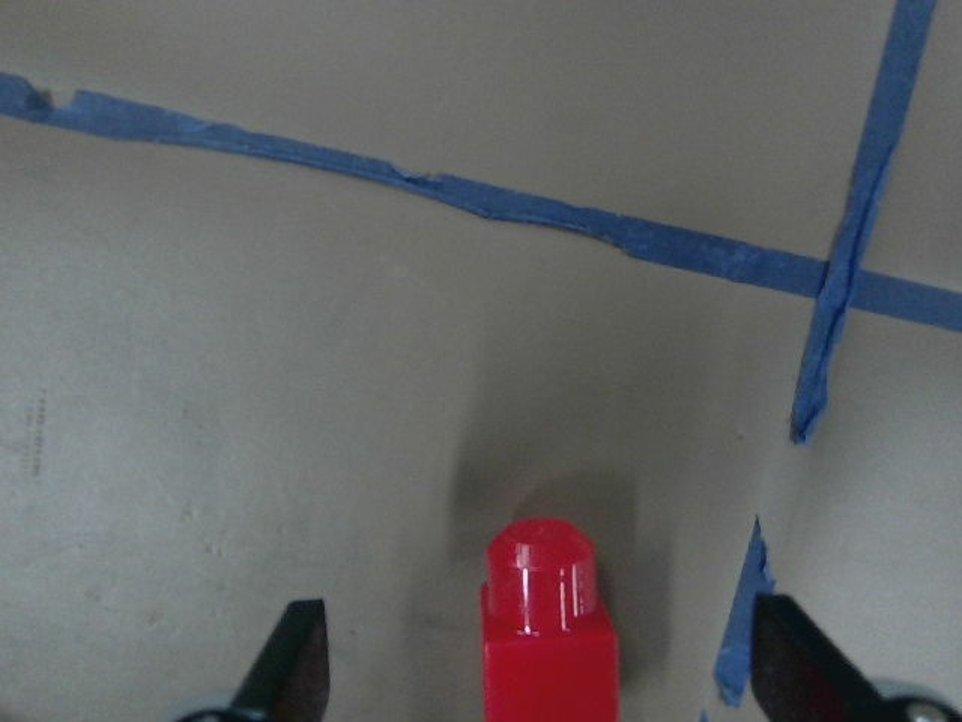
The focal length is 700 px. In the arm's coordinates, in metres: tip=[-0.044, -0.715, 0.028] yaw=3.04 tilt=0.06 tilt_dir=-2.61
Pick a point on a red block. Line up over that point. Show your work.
Red block: pixel (549, 632)
Going straight down, the gripper lands at: (535, 612)
Offset right in the picture: about 0.003 m
Offset up in the picture: about -0.005 m
Picture right, in the arm's axes = (cos(yaw), sin(yaw)) = (cos(3.04), sin(3.04)) = (-0.995, 0.101)
Picture up, in the arm's axes = (-sin(yaw), cos(yaw)) = (-0.101, -0.995)
Move = offset right * picture right + offset up * picture up = 0.003 * (-0.995, 0.101) + (-0.005) * (-0.101, -0.995) = (-0.002, 0.005) m
New position = tip + move = (-0.044, -0.715) + (-0.002, 0.005) = (-0.046, -0.710) m
Length of the move = sqrt((-0.002)^2 + 0.005^2) = 0.005 m
Lined up before moving (within 0.02 m)? 0.005 < 0.02, so yes
